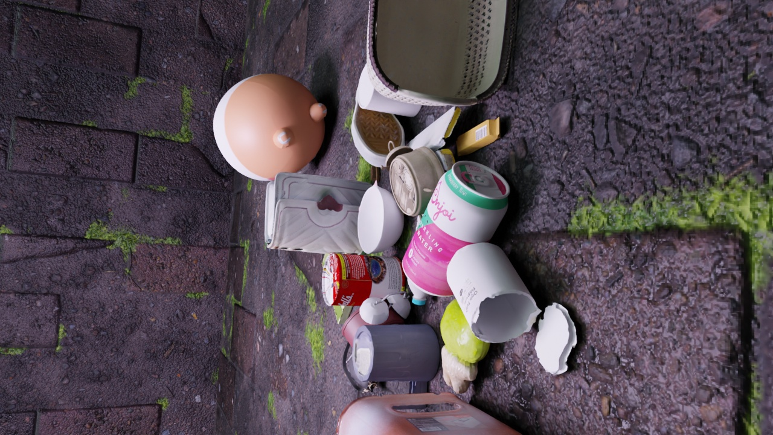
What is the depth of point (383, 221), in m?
0.924
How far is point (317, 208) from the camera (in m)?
0.992
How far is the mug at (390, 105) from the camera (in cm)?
92.7
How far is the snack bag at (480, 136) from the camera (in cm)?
72.7
